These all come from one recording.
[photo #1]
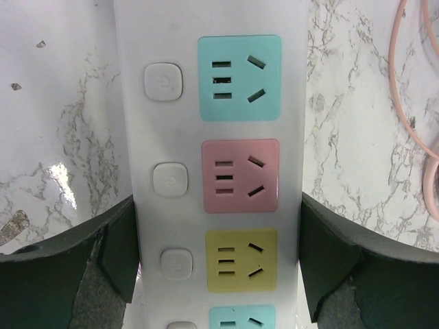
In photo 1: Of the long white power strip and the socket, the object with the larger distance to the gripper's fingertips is the long white power strip.
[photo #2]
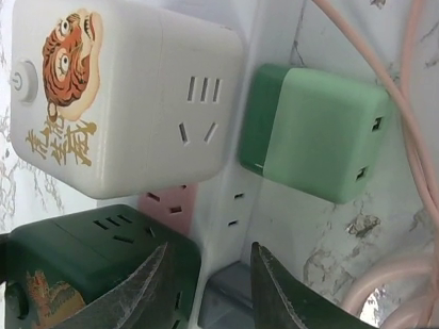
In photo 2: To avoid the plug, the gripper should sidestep left.
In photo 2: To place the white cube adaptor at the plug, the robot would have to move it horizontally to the right in the image.
